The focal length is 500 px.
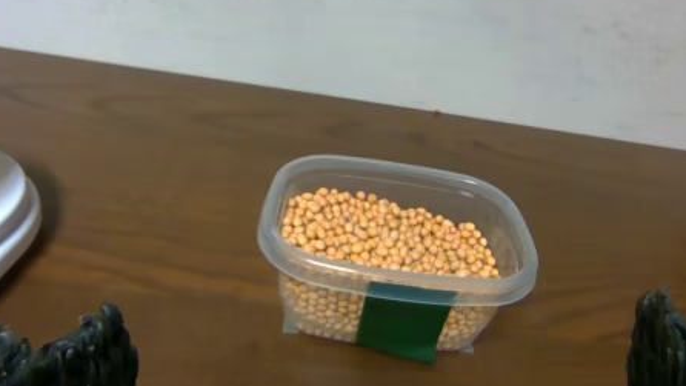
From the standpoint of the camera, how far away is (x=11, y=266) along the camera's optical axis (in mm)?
305

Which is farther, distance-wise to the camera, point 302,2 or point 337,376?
point 302,2

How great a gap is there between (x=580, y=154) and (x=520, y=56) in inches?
5.25

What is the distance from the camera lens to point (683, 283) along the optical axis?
0.383m

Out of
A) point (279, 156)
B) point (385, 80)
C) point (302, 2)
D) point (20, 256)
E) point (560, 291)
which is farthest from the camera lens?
point (385, 80)

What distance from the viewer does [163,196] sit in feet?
1.320

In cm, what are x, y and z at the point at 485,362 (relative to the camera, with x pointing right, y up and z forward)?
(8.7, -10.3, 30.1)

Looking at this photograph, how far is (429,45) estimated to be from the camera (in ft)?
1.856

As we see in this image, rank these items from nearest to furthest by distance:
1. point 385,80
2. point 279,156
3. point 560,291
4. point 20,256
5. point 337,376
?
point 337,376 < point 20,256 < point 560,291 < point 279,156 < point 385,80

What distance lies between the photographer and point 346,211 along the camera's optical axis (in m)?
0.318

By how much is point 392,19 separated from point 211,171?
26.9 centimetres

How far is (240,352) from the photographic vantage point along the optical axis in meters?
0.288

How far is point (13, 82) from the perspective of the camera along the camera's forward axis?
0.537 m

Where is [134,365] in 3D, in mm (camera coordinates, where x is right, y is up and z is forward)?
(-40, -34, 100)

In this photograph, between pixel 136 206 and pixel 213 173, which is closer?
pixel 136 206

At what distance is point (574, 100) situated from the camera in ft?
1.941

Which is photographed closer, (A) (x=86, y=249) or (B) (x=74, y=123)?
(A) (x=86, y=249)

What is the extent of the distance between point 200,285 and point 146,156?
0.171 m

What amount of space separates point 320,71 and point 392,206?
30.5cm

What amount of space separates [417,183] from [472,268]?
79mm

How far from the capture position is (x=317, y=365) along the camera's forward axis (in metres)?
0.287

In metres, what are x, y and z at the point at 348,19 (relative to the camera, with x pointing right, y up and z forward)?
(0.007, 0.195, 0.556)

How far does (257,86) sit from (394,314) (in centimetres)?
40.6
